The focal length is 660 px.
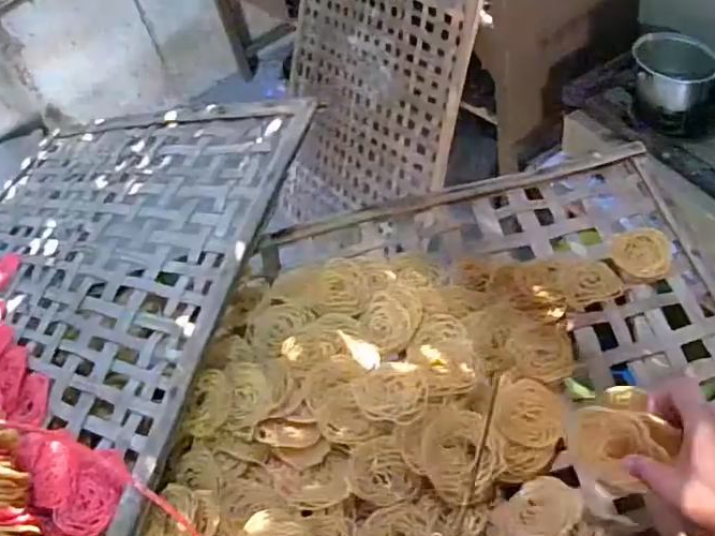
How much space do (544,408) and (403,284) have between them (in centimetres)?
20.1

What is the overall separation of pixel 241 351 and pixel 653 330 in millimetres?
414

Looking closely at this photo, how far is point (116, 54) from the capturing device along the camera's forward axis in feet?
6.869

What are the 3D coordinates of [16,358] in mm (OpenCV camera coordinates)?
(-392, 100, 675)

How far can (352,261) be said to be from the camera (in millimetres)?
698

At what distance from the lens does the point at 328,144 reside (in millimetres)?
1706

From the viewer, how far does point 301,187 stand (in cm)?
183.9

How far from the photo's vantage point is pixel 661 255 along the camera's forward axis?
643 millimetres

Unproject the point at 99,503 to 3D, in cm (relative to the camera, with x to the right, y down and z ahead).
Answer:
(-24.0, 21.0, 53.9)

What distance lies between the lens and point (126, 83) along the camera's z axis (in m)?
2.171

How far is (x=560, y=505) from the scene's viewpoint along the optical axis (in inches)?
19.76

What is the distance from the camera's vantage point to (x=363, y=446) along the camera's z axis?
1.829 ft

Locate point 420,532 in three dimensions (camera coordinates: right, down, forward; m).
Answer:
(0.048, 0.220, 0.514)

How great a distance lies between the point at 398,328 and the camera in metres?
0.642
